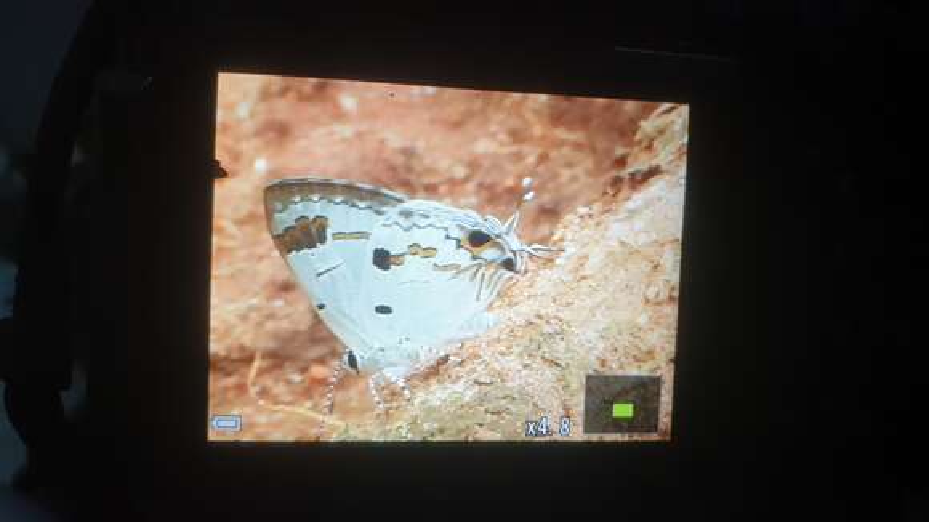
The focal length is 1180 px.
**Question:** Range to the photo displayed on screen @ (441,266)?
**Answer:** approximately 153 mm

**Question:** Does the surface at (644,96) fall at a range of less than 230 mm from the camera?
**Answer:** yes

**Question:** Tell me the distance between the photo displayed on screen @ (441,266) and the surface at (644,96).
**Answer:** approximately 35 mm

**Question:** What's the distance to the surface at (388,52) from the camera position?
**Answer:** approximately 152 mm

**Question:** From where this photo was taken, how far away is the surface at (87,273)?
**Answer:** approximately 155 mm

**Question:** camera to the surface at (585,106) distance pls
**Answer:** approximately 156 mm

